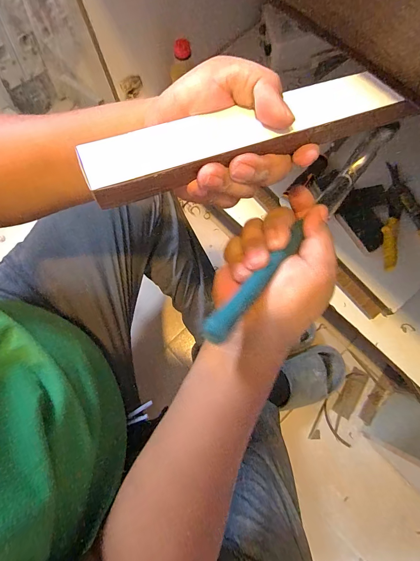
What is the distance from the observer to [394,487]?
66.3cm

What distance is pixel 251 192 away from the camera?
0.217 metres

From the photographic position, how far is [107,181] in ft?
0.573

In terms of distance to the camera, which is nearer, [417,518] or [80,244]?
[80,244]

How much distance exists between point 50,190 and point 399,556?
0.928m

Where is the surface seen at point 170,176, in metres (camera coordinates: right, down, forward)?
(-0.024, -0.064, 0.187)

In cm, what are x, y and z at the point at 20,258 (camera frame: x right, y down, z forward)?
(-27.2, -3.1, 43.2)

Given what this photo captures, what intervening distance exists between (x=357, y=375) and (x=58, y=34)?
0.917 metres

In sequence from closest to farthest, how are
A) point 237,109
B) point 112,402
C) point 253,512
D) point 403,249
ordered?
point 237,109 → point 112,402 → point 253,512 → point 403,249

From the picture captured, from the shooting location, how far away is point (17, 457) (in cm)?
21.2

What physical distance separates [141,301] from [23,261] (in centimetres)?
34.8

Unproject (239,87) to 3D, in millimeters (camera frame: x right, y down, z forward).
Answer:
(19, -121, 189)

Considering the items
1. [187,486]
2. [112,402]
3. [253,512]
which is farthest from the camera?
[253,512]

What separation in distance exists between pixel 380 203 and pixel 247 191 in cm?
47.1

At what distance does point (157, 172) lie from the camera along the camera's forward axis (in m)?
0.181

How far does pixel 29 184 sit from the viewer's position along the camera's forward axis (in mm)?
251

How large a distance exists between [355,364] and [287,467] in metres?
0.301

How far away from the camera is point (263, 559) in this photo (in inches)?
15.09

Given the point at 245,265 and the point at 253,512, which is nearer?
the point at 245,265

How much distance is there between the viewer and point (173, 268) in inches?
21.24

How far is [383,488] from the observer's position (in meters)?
0.660

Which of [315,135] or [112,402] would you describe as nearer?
[315,135]

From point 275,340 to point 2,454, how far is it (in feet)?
0.677
